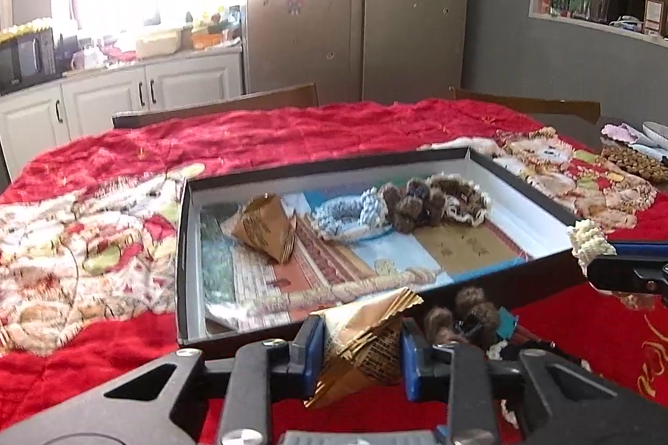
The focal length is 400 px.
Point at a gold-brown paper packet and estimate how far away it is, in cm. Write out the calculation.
Position in the image: (263, 226)
Edge pixels: (242, 209), (294, 238)
Span in the image = √((294 − 242)² + (238 − 209)²) = 60 px
Physical span ≈ 4.8 cm
Depth = focal length × physical span / span in the image = 400 × 4.8 / 60 = 32.0 cm
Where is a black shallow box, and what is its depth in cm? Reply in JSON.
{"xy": [538, 221], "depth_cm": 35.6}
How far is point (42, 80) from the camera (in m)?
1.334
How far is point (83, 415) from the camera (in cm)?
5.8
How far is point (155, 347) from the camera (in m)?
0.228
